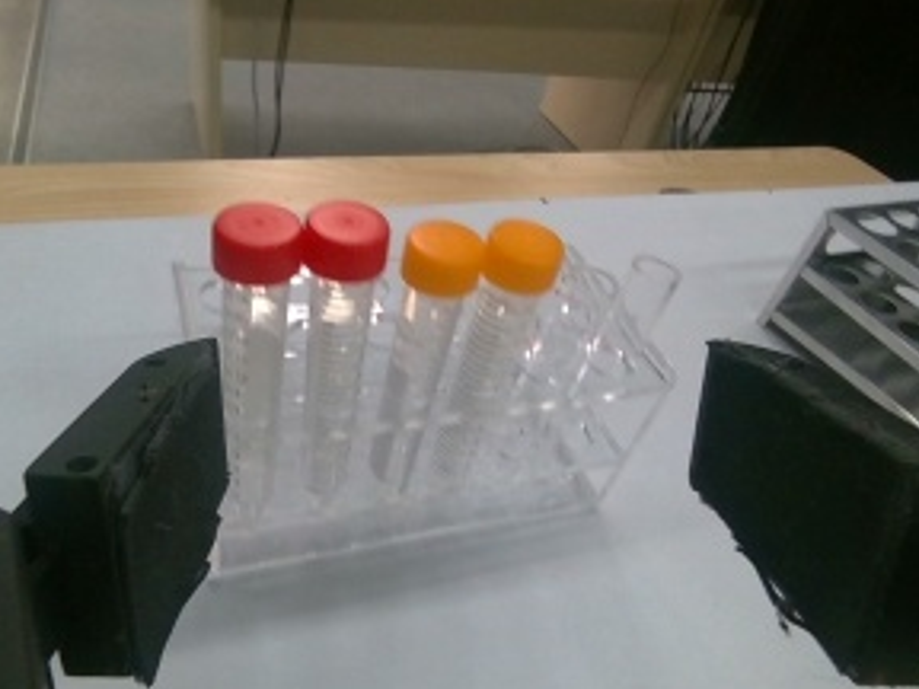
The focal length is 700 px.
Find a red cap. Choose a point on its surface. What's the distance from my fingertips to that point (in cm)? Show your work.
Where the fingertips would meet: at (450, 386), depth ≈ 11.2 cm
Red cap: at (256, 228), depth ≈ 15.7 cm
Ahead = object depth - fingertip depth = 15.7 - 11.2 = 4.5 cm
Right of the fingertips ≈ -4.0 cm
Down from the fingertips ≈ -3.5 cm
Straight-line distance = √(ahead² + right² + down²) = √(4.5² + (-4.0)² + (-3.5)²) = 7.0 cm
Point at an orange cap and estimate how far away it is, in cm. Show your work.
Location: (441, 250)
Opposite edges: (403, 258), (480, 258)
Span in pixels = 480 - 403 = 77 px
Real span ≈ 1.9 cm
Distance = focal length · real span / span in pixels = 700 · 1.9 / 77 = 17.3 cm
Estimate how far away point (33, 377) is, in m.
0.283
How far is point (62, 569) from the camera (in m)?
0.066
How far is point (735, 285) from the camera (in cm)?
41.5
